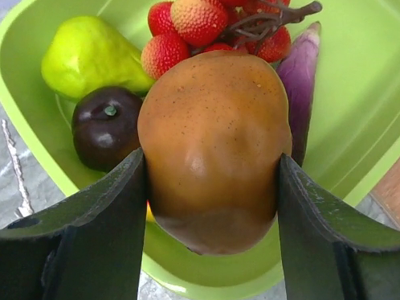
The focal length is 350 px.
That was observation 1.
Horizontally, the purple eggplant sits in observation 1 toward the right.
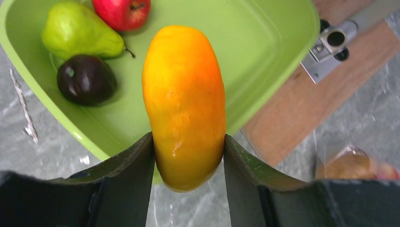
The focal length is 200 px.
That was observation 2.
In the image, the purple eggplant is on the left.
